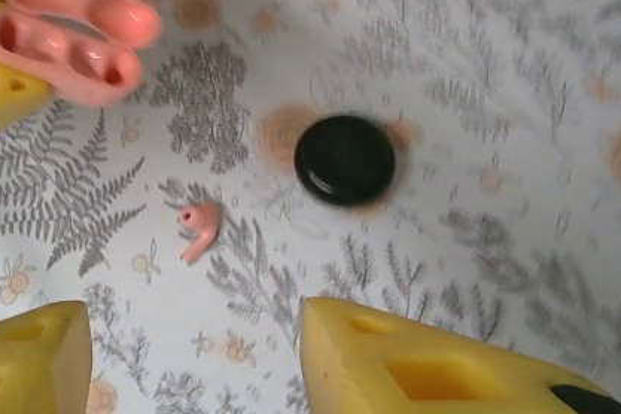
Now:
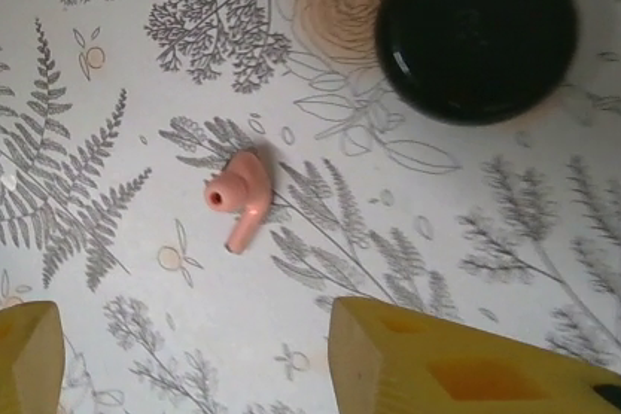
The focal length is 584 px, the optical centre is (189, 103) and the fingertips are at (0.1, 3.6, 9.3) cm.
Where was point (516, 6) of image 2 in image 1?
[365, 146]
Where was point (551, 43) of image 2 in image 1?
[379, 167]
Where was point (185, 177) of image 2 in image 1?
[166, 214]
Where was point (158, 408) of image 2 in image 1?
[100, 367]
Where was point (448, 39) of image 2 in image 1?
[331, 156]
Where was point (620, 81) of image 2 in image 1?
[415, 206]
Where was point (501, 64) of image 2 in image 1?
[354, 172]
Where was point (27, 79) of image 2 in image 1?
[84, 138]
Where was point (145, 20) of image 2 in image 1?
[169, 121]
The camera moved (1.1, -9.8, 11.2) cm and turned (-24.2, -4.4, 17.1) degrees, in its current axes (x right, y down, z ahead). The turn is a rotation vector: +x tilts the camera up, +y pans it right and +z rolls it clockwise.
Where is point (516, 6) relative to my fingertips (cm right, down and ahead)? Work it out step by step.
In image 1: (365, 146)
Lens distortion: small
Corrected for the turn = (365, 146) rotated by (24.2, 4.4, -17.1) degrees = (398, -178)
Disparity in y = -178 − 6 = -184 px
Pixels from centre = -178 − 103 = -281 px
Depth = (focal length × move down − pixels from centre × move ahead) / disparity = (584 × (-9.8) − (-281) × 11.2) / (-184) = (-5723.2 − (-3147.2)) / (-184) = -2576 / (-184) = 14.0 cm
Right of the camera = (x − centre x) × depth / focal length = (516 − 189) × 14.0 / 584 = 7.8 cm
Down from the camera = (y − centre y) × depth / focal length = (6 − 103) × 14.0 / 584 = -2.3 cm
Offset = (right, down, depth) − fingertips = (7.8, -2.3, 14.0) − (0.1, 3.6, 9.3) = (7.7, -5.9, 4.7) cm
Would the fingertips close on that exact spot? no
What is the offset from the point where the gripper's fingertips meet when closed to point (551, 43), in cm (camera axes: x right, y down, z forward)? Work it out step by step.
In image 1: (379, 167)
Lens distortion: small
Corrected for the turn = (379, 167) rotated by (24.2, 4.4, -17.1) degrees = (417, -158)
Disparity in y = -158 − 43 = -201 px
Pixels from centre = -158 − 103 = -261 px
Depth = (focal length × move down − pixels from centre × move ahead) / disparity = (584 × (-9.8) − (-261) × 11.2) / (-201) = (-5723.2 − (-2923.2)) / (-201) = -2800 / (-201) = 13.9 cm
Right of the camera ≈ 8.8 cm
Down from the camera ≈ -1.4 cm
Offset = (right, down, depth) − fingertips = (8.8, -1.4, 13.9) − (0.1, 3.6, 9.3) = (8.7, -5.0, 4.6) cm
Would the fingertips close on that exact spot? no
